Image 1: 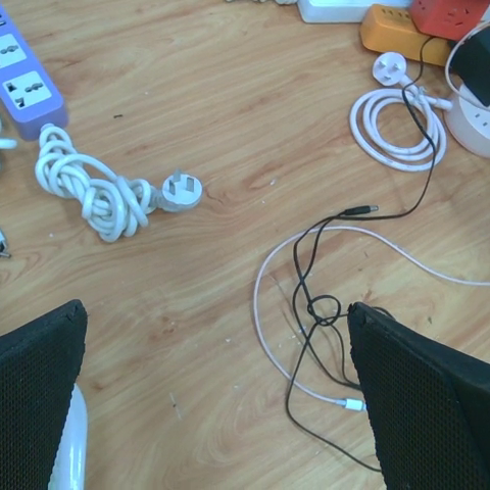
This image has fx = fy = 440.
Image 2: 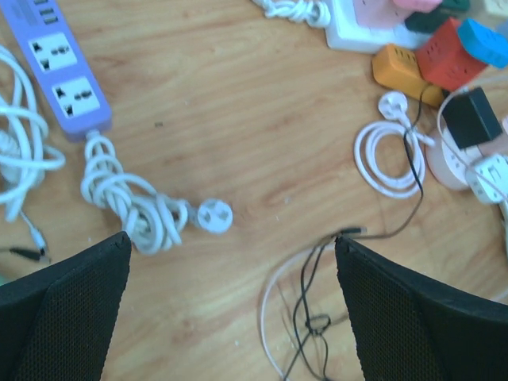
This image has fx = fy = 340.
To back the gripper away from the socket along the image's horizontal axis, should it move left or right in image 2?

right

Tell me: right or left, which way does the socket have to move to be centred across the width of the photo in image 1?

right

